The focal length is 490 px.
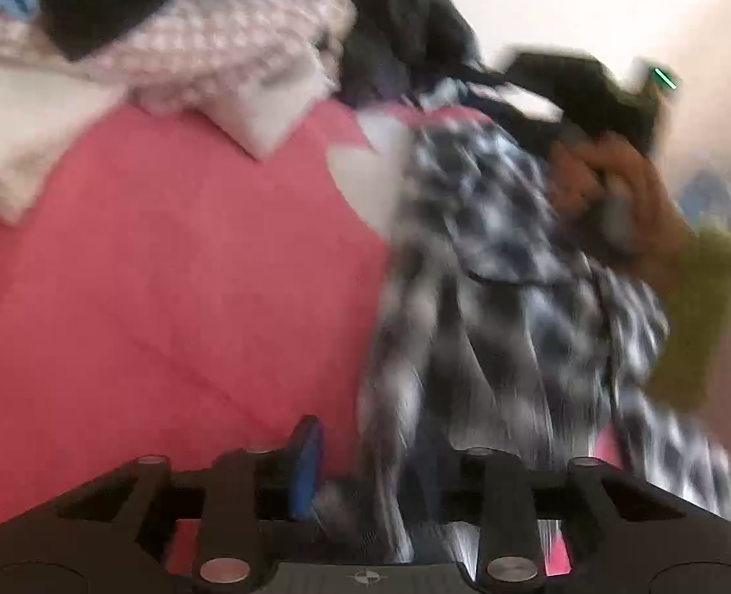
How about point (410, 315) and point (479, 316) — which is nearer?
point (410, 315)

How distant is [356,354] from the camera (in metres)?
0.215

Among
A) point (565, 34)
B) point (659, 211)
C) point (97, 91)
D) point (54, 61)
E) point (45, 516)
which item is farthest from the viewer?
point (565, 34)

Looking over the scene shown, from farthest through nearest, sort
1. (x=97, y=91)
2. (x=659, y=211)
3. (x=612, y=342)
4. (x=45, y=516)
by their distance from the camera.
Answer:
(x=612, y=342) → (x=659, y=211) → (x=97, y=91) → (x=45, y=516)

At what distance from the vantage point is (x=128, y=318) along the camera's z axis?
16.0 cm

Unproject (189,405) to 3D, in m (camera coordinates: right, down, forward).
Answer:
(-0.059, 0.036, 0.155)

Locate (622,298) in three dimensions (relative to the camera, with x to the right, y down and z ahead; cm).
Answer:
(25.8, -0.1, 44.4)

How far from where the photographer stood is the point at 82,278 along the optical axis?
0.157 meters

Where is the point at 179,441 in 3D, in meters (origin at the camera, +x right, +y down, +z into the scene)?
(-0.060, 0.046, 0.145)

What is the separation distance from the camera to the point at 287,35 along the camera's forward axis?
0.759ft

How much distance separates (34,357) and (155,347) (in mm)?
45

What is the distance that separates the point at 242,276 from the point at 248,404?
6.0cm

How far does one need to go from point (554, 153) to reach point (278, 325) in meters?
0.250

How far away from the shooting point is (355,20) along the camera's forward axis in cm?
34.8

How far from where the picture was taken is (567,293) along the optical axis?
39.3 centimetres

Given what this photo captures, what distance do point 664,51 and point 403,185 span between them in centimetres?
141.1

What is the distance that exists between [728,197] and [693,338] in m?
1.512

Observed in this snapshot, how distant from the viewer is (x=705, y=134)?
52.76 inches

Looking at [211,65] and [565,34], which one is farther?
[565,34]

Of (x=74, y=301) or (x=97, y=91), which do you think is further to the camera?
(x=97, y=91)

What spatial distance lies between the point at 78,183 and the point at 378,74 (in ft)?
0.878

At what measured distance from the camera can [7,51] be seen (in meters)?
0.123

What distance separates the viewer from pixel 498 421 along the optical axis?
9.50 inches
